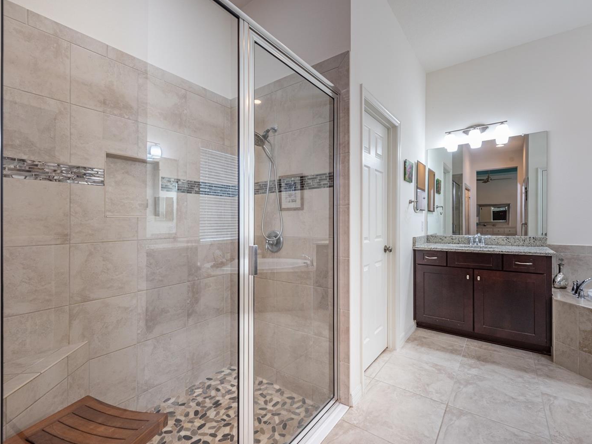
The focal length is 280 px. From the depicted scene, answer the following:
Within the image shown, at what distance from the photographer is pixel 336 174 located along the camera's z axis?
1788 mm

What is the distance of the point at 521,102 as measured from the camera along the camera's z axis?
9.10ft

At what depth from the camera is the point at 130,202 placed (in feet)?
4.48

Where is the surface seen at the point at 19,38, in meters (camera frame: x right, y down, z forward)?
(-0.80, -0.54, 0.87)

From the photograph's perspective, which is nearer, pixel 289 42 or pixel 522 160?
pixel 289 42

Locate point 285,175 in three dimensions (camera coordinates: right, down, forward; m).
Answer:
(-0.05, -0.25, 1.48)

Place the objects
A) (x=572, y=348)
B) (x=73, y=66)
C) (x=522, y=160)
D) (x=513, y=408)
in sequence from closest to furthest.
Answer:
1. (x=73, y=66)
2. (x=513, y=408)
3. (x=572, y=348)
4. (x=522, y=160)

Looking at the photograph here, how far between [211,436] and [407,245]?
2238 millimetres

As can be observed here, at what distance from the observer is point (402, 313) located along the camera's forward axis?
264 centimetres

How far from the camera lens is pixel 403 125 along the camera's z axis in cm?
265

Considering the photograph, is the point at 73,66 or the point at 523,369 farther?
the point at 523,369

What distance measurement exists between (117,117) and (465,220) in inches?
133

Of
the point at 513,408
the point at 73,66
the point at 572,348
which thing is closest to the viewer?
the point at 73,66

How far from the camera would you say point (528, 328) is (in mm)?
2307

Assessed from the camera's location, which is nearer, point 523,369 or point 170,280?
point 170,280

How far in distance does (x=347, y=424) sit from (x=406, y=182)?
2.06m

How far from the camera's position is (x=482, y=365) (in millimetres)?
2162

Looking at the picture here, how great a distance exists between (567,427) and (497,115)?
2.84m

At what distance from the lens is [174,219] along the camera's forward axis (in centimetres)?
137

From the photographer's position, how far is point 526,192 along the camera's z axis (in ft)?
9.02

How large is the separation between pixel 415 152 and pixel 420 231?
90 centimetres

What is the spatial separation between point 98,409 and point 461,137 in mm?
3796

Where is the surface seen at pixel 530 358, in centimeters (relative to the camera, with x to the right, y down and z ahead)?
(201, 117, 224)
